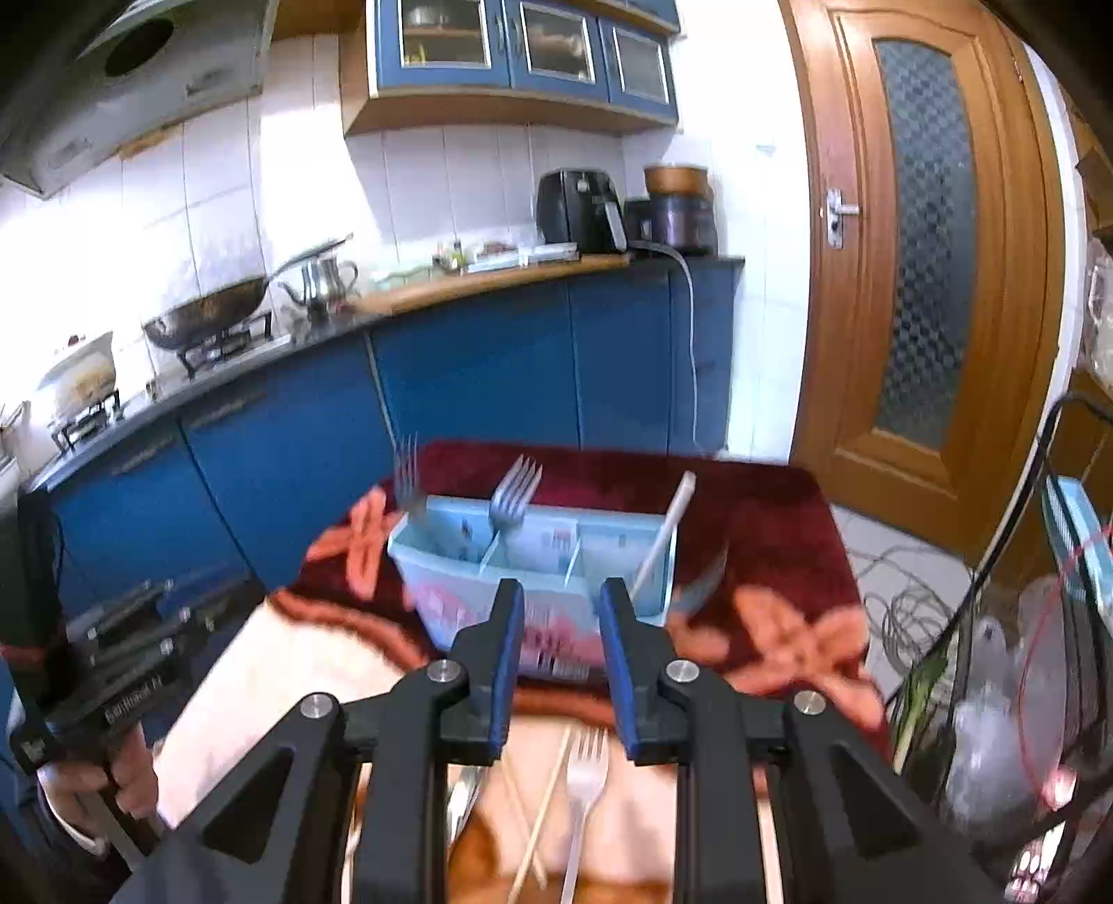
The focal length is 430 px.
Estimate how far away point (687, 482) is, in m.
0.258
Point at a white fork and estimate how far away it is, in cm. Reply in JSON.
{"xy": [581, 793], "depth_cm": 21.6}
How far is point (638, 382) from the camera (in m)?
1.172
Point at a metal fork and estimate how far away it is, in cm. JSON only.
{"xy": [510, 491], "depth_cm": 30.2}
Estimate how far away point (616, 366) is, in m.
1.094
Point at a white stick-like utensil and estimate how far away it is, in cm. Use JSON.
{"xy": [661, 536], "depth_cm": 26.8}
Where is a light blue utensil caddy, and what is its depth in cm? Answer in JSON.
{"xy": [542, 557], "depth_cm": 31.3}
